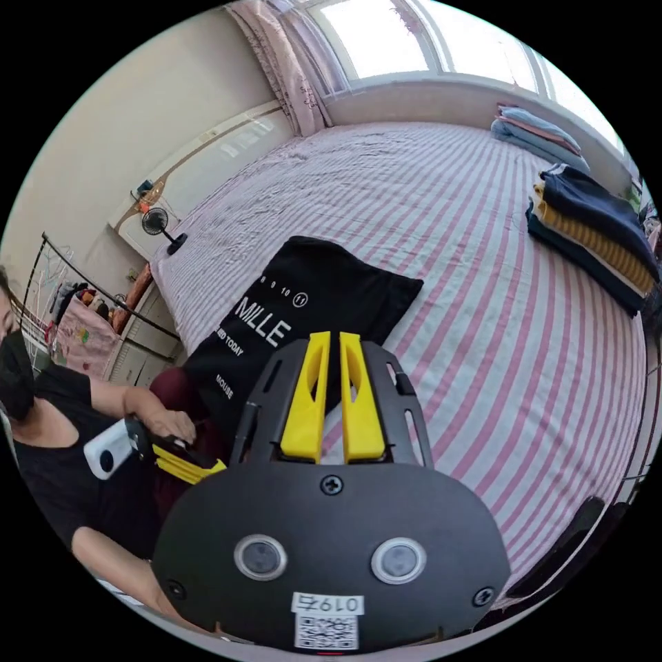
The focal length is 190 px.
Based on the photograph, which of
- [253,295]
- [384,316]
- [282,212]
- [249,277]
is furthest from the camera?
[282,212]

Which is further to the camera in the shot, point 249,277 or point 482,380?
point 249,277

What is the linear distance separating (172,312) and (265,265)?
0.653 m

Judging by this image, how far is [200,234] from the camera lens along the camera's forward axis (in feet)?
4.051

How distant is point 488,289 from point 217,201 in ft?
7.709

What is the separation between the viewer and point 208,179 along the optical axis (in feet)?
5.373

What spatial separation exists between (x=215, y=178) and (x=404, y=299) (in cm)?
282.3

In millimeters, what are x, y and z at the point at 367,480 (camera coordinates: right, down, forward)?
(10, 41, 46)

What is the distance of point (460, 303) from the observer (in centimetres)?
35.9

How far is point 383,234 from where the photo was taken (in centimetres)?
52.8

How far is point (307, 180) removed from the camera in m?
0.968

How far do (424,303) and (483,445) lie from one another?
11.92 inches

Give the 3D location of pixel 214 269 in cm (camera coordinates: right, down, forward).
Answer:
(-57.9, -32.5, 82.5)

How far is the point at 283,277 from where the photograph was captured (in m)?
0.521

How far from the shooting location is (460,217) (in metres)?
0.459

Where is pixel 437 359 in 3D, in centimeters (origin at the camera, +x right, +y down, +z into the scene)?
(19.9, 4.4, 33.2)

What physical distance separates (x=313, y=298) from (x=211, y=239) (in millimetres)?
1106

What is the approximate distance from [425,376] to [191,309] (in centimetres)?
91.8

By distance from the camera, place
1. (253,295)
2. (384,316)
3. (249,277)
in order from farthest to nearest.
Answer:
(249,277)
(253,295)
(384,316)

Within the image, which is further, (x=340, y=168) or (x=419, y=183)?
(x=340, y=168)

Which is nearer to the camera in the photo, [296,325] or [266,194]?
[296,325]

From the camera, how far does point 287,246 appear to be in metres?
0.551

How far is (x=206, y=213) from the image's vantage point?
1452 mm
